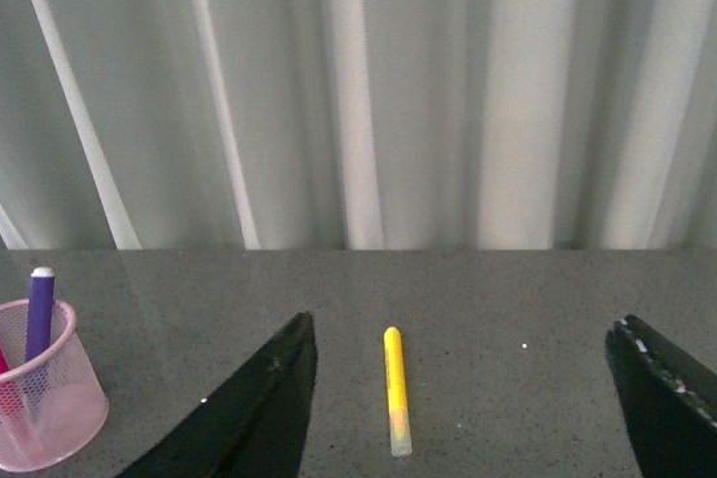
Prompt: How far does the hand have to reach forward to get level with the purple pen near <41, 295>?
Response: 23.3 cm

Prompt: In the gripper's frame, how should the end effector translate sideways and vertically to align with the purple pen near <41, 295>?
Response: 28.8 cm left, then 18.2 cm down

